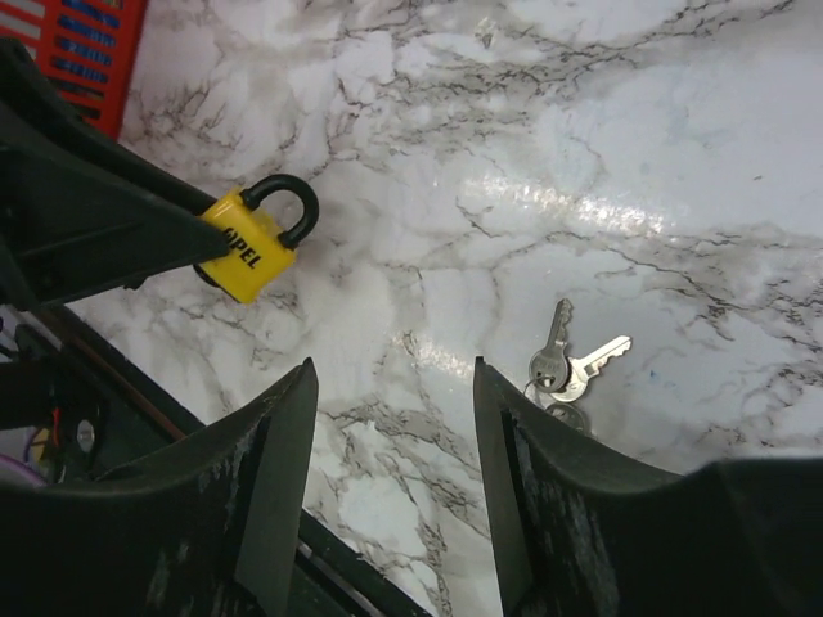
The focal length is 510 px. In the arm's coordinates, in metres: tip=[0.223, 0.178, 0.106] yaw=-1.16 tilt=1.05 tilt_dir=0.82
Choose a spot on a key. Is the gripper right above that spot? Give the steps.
Key: pixel (587, 366)
Where the gripper would land: (521, 363)
Gap right in the image ≈ 0.029 m
Gap up in the image ≈ -0.001 m
Image right, in the arm's axes = (cos(yaw), sin(yaw)) = (cos(-1.16), sin(-1.16)) = (0.399, -0.917)
Image up, in the arm's axes = (-sin(yaw), cos(yaw)) = (0.917, 0.399)
Move = gap right × image right + gap up × image up = 0.029 × (0.399, -0.917) + (-0.001) × (0.917, 0.399) = (0.011, -0.027) m
Goal = tip + move = (0.223, 0.178) + (0.011, -0.027) = (0.234, 0.151) m
Distance to move = √(0.011² + (-0.027)²) = 0.029 m
Lined up (within 0.02 m)? 0.029 ≥ 0.02, so no
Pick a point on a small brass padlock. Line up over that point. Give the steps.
Small brass padlock: pixel (261, 250)
Where the gripper would land: (521, 363)
Gap right in the image ≈ -0.104 m
Gap up in the image ≈ 0.055 m
Image right, in the arm's axes = (cos(yaw), sin(yaw)) = (cos(-1.16), sin(-1.16)) = (0.399, -0.917)
Image up, in the arm's axes = (-sin(yaw), cos(yaw)) = (0.917, 0.399)
Move = gap right × image right + gap up × image up = -0.104 × (0.399, -0.917) + 0.055 × (0.917, 0.399) = (0.009, 0.117) m
Goal = tip + move = (0.223, 0.178) + (0.009, 0.117) = (0.232, 0.295) m
Distance to move = √(0.009² + 0.117²) = 0.117 m
Lined up before moving (within 0.02 m)? 0.117 ≥ 0.02, so no
